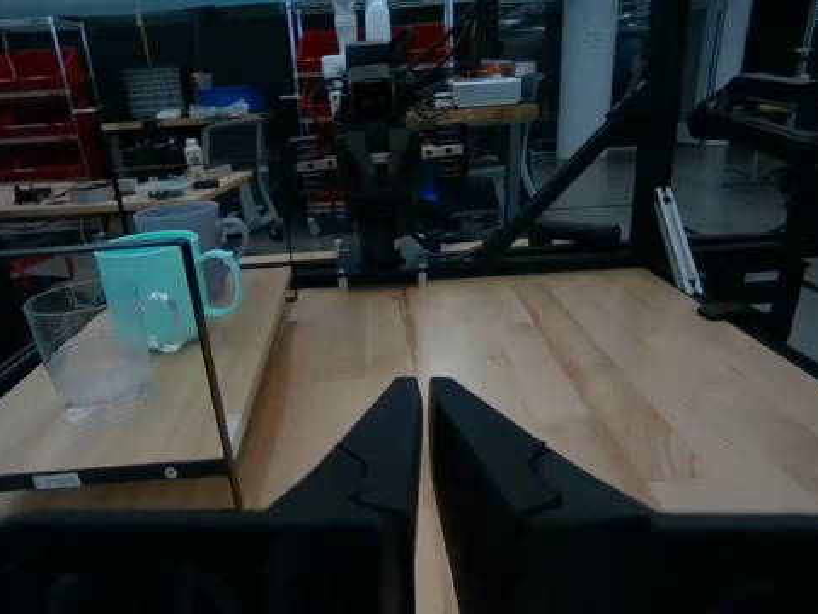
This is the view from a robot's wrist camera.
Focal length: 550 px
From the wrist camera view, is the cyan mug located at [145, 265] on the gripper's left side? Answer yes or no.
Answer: yes
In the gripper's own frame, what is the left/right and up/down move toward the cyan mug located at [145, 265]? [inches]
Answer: 8.0 inches to the left, then 2.4 inches down
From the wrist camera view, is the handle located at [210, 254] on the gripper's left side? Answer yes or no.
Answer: yes
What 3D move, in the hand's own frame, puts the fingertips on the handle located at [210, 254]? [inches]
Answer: 6.3 inches to the left, then 2.3 inches down, then 14.4 inches forward
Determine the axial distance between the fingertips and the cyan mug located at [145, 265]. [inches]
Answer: 13.2 inches
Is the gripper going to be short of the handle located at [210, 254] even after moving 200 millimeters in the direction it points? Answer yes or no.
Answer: yes
